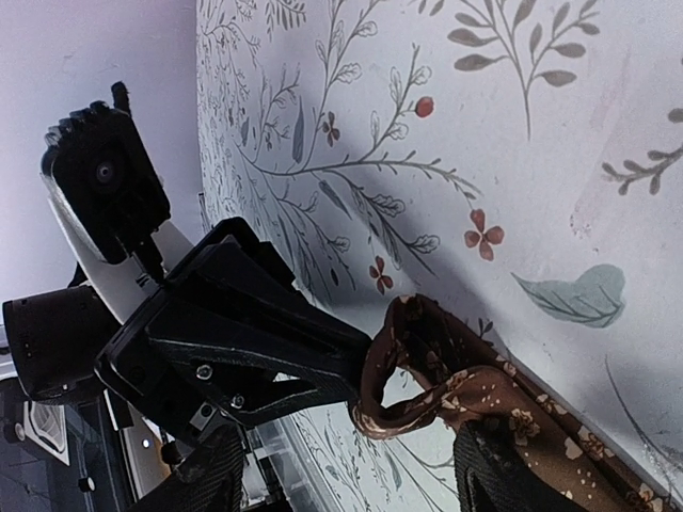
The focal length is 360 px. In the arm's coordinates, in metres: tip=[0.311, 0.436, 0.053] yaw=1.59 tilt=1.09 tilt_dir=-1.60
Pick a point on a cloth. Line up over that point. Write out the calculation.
Cloth: at (471, 383)
Going straight down, the gripper lands at: (370, 429)
Offset right in the image ~ 0.014 m
Offset up in the image ~ 0.019 m
Image right, in the arm's axes = (cos(yaw), sin(yaw)) = (cos(1.59), sin(1.59)) = (-0.019, 1.000)
Image up, in the arm's axes = (-sin(yaw), cos(yaw)) = (-1.000, -0.019)
Move = offset right * image right + offset up * image up = 0.014 * (-0.019, 1.000) + 0.019 * (-1.000, -0.019) = (-0.019, 0.014) m
Target = tip + move = (0.311, 0.436) + (-0.019, 0.014) = (0.292, 0.450) m
Length of the move = sqrt((-0.019)**2 + 0.014**2) = 0.024 m
Lined up to begin with (within 0.02 m)? 0.024 >= 0.02, so no
